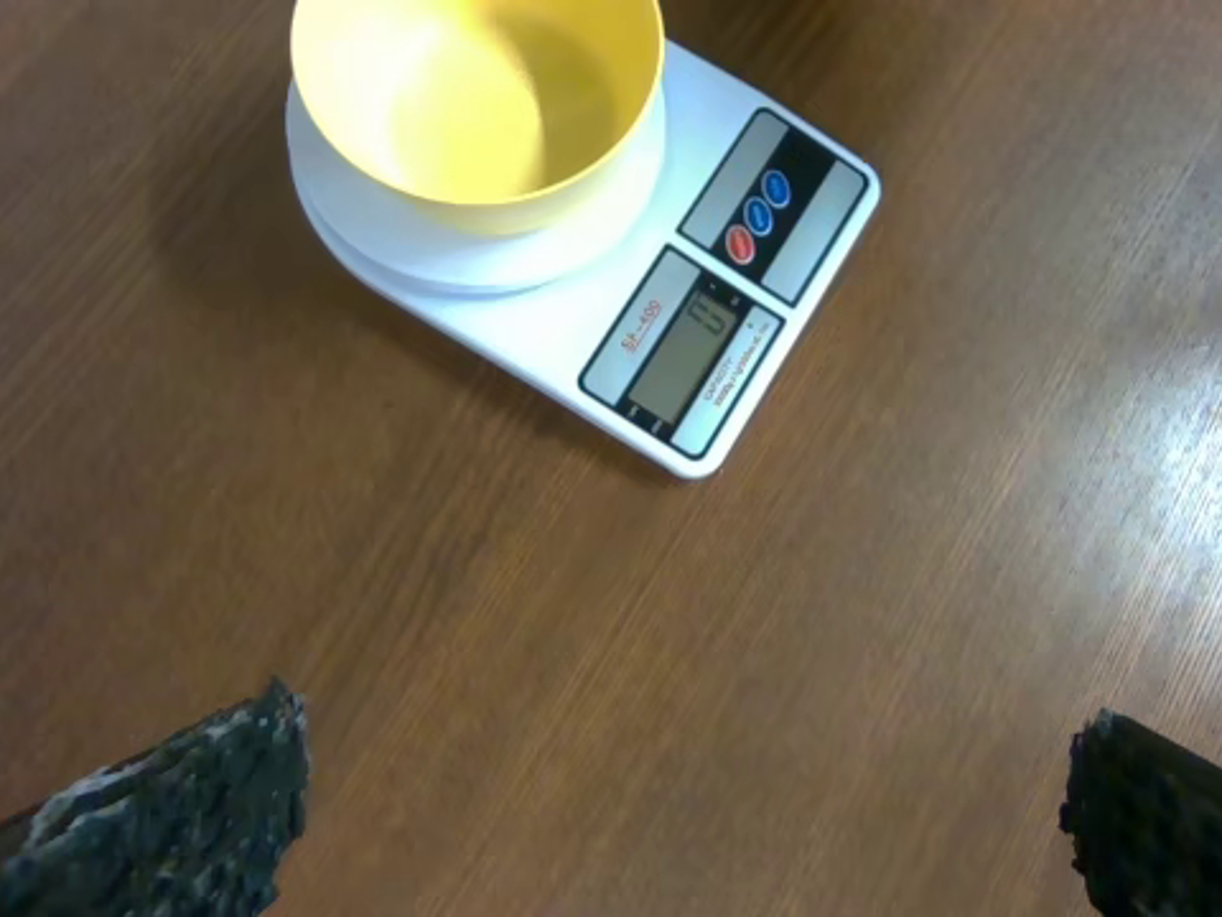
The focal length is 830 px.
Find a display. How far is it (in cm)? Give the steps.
Location: (703, 327)
Opposite edges: (650, 409), (717, 304)
Apparent span = sqrt((717 - 650)^2 + (409 - 304)^2) = 125 px
Real span ≈ 4.9 cm
Distance from the camera = focal length * real span / apparent span = 830 * 4.9 / 125 = 32.5 cm
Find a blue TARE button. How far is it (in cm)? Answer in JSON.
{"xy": [777, 187], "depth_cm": 33.5}
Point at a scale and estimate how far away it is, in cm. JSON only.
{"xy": [640, 306], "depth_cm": 31.8}
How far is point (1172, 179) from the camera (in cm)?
37.2
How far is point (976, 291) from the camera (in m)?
0.35
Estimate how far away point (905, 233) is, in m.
0.36
